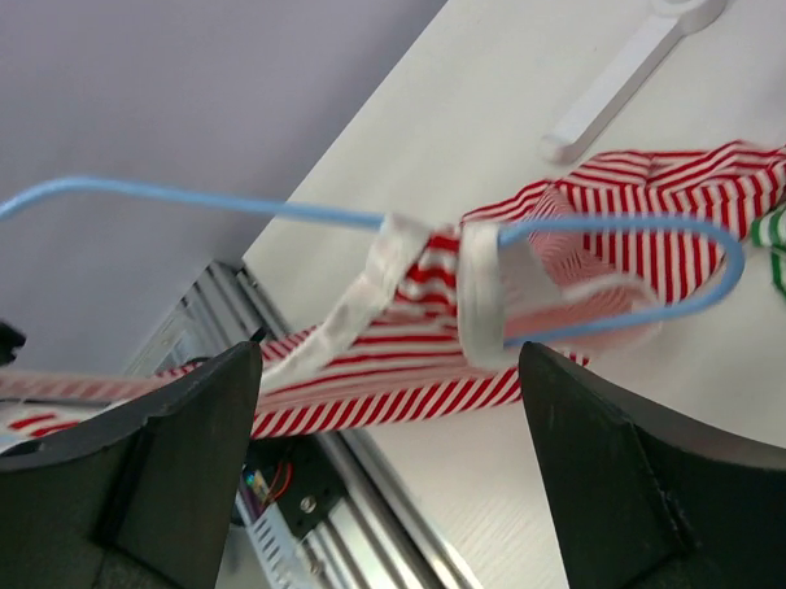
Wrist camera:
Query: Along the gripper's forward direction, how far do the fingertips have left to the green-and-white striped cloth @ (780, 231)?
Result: Approx. 15.9 centimetres.
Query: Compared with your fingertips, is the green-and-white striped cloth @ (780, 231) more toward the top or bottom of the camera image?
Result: The green-and-white striped cloth @ (780, 231) is closer to the top edge than the fingertips.
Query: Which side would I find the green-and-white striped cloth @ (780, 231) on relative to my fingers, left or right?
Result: My answer: right.
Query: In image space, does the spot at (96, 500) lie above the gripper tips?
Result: No.
